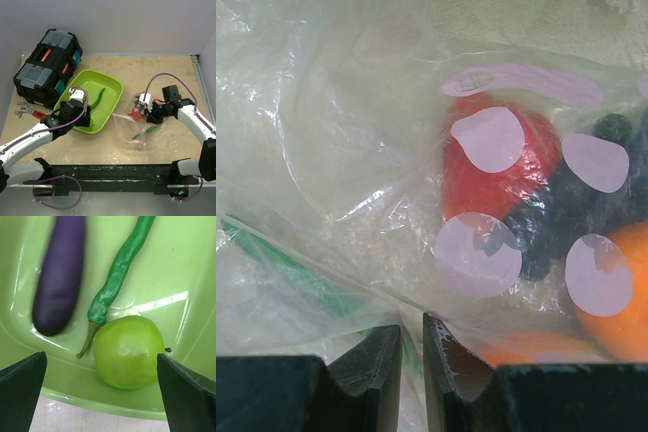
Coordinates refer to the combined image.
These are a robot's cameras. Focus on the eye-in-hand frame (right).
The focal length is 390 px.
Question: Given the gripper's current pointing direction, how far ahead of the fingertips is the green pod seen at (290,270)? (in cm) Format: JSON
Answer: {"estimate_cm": 5.3}

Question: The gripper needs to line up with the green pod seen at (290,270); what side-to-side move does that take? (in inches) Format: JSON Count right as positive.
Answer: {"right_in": -2.5}

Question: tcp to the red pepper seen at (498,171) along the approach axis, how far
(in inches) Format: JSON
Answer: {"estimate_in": 1.0}

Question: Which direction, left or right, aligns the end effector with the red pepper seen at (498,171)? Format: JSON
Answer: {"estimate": "right"}

